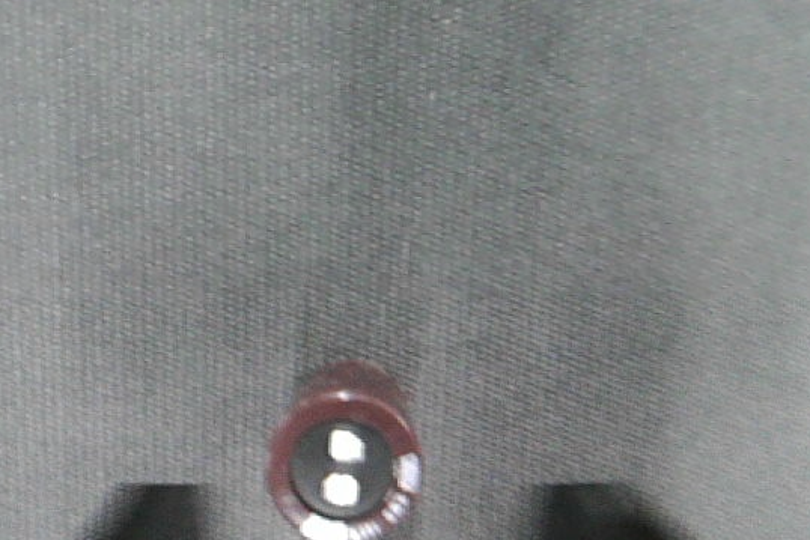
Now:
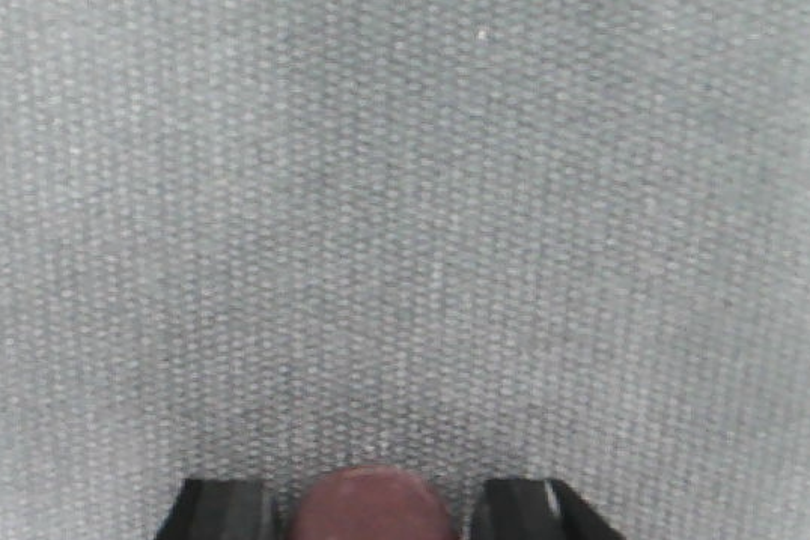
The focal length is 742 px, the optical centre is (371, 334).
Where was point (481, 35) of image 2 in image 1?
[431, 97]
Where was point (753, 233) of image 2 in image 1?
[611, 224]
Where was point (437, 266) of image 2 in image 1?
[405, 244]
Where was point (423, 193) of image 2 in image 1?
[396, 196]
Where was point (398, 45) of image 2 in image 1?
[379, 103]
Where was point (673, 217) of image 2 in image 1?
[559, 213]
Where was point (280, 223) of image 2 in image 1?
[302, 215]
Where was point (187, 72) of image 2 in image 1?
[244, 119]
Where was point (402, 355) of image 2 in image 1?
[383, 305]
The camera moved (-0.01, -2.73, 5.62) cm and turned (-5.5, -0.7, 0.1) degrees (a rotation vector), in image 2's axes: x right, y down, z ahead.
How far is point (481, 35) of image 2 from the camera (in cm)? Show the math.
Match in image 1: (431, 97)
Lens distortion: small
Without the rotation = (431, 97) rotated by (5.5, 0.7, -0.1) degrees = (442, 15)
Disparity in x = 442 − 481 = -39 px
Pixels from centre = 442 − 371 = 71 px
Depth = (focal length × move right − pixels from centre × move ahead) / disparity = (742 × (-0.01) − 71 × 5.62) / (-39) = (-7.42 − 399.02) / (-39) = -406.44 / (-39) = 10.4 cm
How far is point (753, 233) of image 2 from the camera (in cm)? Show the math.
Match in image 1: (611, 224)
Lens distortion: small
Without the rotation = (611, 224) rotated by (5.5, 0.7, -0.1) degrees = (626, 149)
Disparity in x = 626 − 753 = -127 px
Pixels from centre = 626 − 371 = 255 px
Depth = (focal length × move right − pixels from centre × move ahead) / disparity = (742 × (-0.01) − 255 × 5.62) / (-127) = (-7.42 − 1433.1) / (-127) = -1440.52 / (-127) = 11.3 cm
